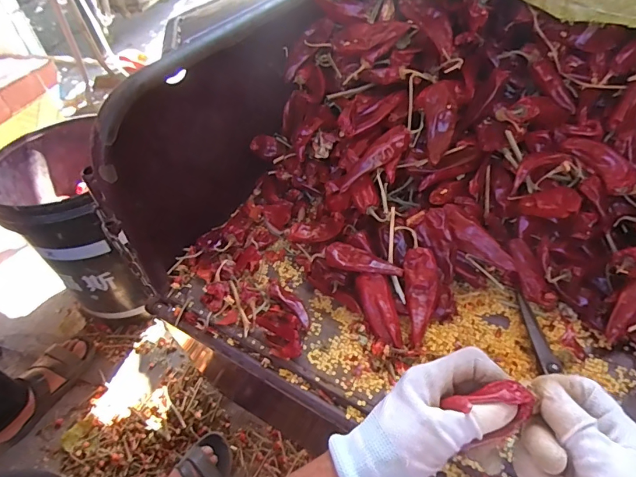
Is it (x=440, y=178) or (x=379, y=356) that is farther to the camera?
(x=440, y=178)

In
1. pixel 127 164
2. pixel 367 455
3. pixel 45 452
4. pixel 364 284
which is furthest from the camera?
pixel 45 452

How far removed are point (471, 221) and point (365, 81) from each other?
0.220 meters

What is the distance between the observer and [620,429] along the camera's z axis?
0.859 ft

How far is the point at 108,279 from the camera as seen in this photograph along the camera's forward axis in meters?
0.806

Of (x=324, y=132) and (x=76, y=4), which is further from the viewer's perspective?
(x=76, y=4)

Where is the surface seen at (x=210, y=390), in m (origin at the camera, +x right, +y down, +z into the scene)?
(-0.212, 0.301, 0.818)

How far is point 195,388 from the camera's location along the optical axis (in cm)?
82.0

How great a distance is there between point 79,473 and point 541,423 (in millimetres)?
822

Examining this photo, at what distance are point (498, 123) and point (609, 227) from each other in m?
0.156

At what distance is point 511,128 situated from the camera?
17.55 inches

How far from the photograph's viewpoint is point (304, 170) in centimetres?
53.9

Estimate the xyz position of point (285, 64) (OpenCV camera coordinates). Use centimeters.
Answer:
(-4.3, -22.7, 54.1)

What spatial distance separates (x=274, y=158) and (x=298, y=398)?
30.9 cm

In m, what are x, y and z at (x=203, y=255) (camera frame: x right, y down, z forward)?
(-0.137, 0.020, 0.496)

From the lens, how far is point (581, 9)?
1.299 feet

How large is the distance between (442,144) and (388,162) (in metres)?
0.059

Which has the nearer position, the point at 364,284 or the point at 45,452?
the point at 364,284

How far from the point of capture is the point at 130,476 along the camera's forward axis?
751mm

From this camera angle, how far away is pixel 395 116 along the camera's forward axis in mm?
459

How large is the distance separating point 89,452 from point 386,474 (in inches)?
29.19

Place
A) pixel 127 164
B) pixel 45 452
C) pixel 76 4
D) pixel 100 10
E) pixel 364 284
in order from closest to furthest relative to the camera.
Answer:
1. pixel 127 164
2. pixel 364 284
3. pixel 45 452
4. pixel 76 4
5. pixel 100 10

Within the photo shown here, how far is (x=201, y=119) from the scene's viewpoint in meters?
0.475
